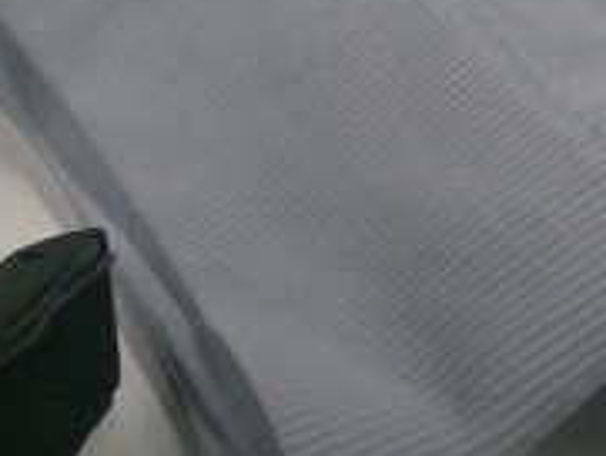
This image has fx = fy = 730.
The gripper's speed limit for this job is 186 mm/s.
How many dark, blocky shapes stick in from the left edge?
There is one dark shape at the left edge.
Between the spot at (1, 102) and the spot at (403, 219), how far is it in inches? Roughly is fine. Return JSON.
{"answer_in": 3}
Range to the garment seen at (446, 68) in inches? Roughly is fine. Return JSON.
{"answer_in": 3}
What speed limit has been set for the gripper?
The gripper's speed limit is 186 mm/s.
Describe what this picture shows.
A blurry close-up of grey ribbed fabric lying over a pale surface, with a dark gripper-like shape at the lower left.
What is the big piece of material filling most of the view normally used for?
It looks like fabric, which is normally used for making clothes or other cloth items.
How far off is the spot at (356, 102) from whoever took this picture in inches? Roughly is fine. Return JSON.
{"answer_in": 4}
